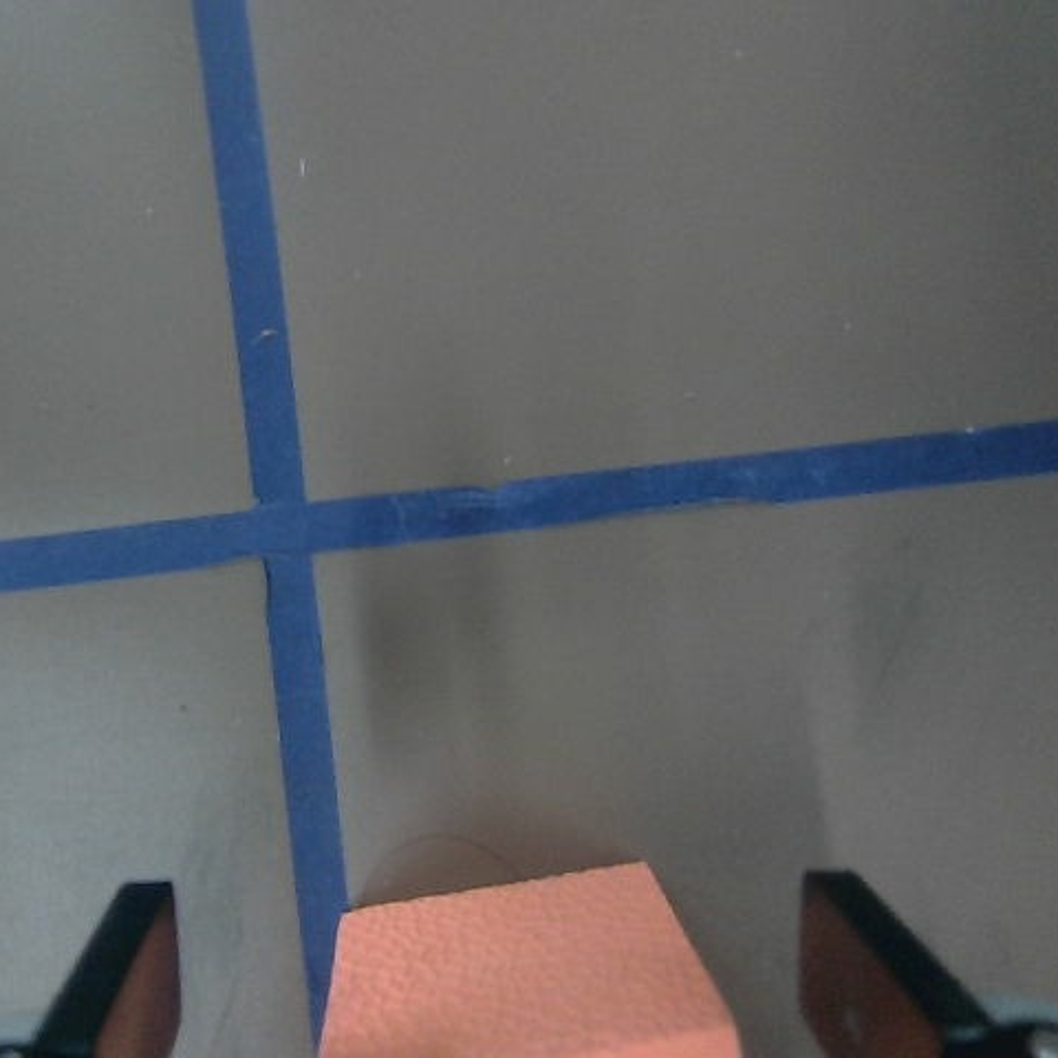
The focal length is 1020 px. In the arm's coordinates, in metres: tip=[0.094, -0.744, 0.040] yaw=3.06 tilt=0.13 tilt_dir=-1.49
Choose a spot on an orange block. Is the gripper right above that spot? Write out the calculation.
Orange block: at (574, 964)
Where the gripper would land: (474, 835)
Gap right in the image ~ 0.014 m
Gap up in the image ~ -0.011 m
Image right, in the arm's axes = (cos(yaw), sin(yaw)) = (cos(3.06), sin(3.06)) = (-0.997, 0.082)
Image up, in the arm's axes = (-sin(yaw), cos(yaw)) = (-0.082, -0.997)
Move = gap right * image right + gap up * image up = 0.014 * (-0.997, 0.082) + (-0.011) * (-0.082, -0.997) = (-0.013, 0.012) m
New position = tip + move = (0.094, -0.744) + (-0.013, 0.012) = (0.081, -0.732) m
Length of the move = sqrt((-0.013)**2 + 0.012**2) = 0.018 m
Lined up (within 0.02 m)? 0.018 < 0.02, so yes
